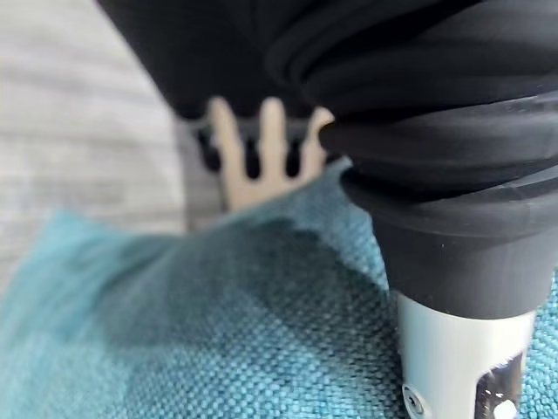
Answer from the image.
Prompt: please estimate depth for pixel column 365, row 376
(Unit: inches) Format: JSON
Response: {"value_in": 3}

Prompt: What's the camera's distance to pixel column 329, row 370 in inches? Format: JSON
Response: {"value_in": 3}

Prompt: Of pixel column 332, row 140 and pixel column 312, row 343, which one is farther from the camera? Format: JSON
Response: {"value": "pixel column 312, row 343"}

